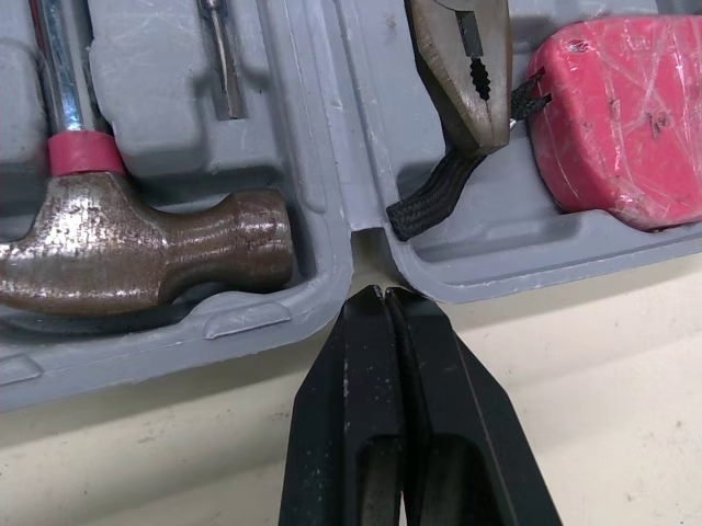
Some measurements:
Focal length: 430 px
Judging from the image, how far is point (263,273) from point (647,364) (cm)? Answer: 11.6 cm.
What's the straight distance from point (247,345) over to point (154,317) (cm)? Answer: 1.9 cm.
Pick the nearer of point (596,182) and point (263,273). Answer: Point (263,273).
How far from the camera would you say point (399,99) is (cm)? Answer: 9.9 cm.
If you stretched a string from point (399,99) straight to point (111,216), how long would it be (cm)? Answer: 6.6 cm.
